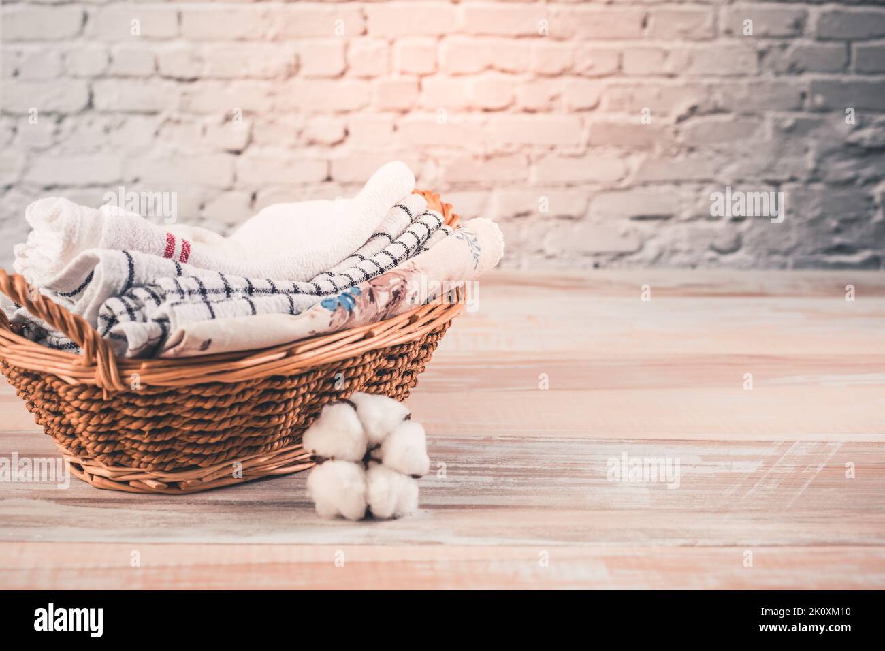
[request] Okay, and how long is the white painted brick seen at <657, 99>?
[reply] ~21cm
